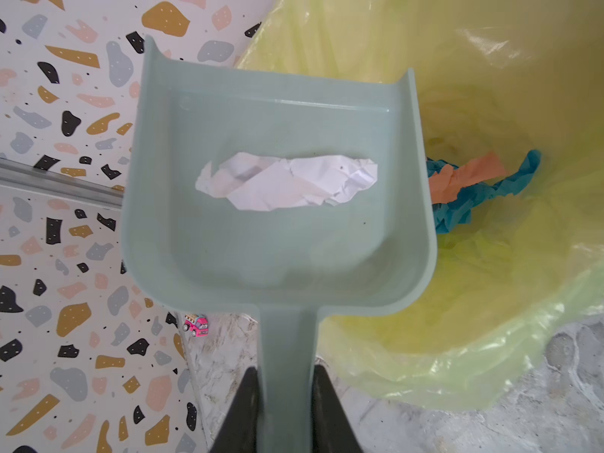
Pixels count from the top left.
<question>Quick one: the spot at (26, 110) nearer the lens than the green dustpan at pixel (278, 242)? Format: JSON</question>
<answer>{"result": false}</answer>
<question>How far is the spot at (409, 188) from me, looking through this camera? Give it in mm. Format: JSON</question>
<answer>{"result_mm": 126}</answer>
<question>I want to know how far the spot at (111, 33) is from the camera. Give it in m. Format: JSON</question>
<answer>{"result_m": 0.344}</answer>
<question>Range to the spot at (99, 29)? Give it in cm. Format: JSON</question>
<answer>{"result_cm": 33.4}</answer>
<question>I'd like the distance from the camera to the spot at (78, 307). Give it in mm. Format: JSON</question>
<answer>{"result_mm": 426}</answer>
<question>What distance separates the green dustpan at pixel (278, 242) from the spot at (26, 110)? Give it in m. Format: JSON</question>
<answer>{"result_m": 0.507}</answer>
